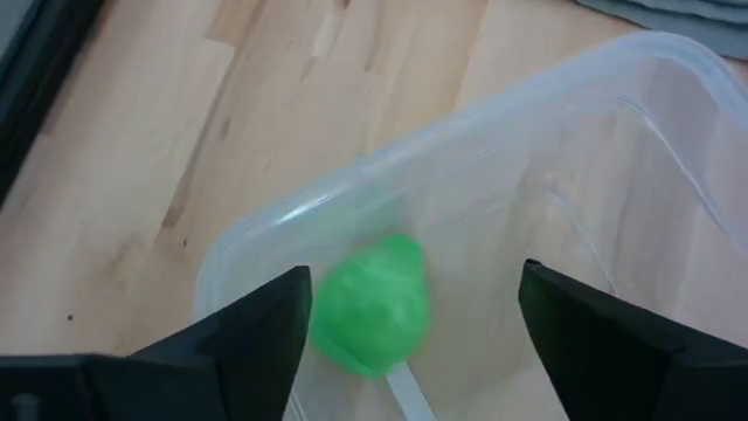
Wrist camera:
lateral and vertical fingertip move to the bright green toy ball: Left by 0.5 inches / down by 1.1 inches
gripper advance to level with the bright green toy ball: 1.2 inches
